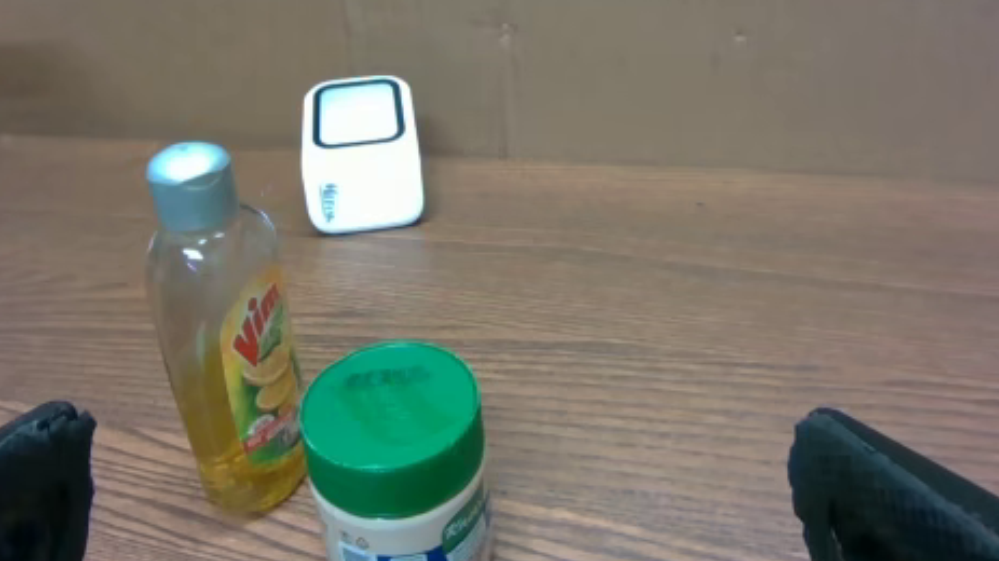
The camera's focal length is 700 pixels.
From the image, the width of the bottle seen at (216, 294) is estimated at 50 millimetres.
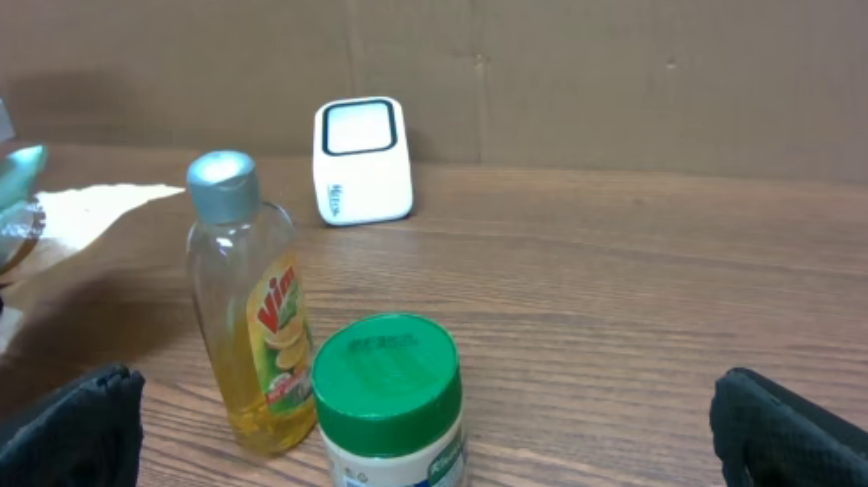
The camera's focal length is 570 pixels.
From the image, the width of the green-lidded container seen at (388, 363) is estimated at 60 millimetres.
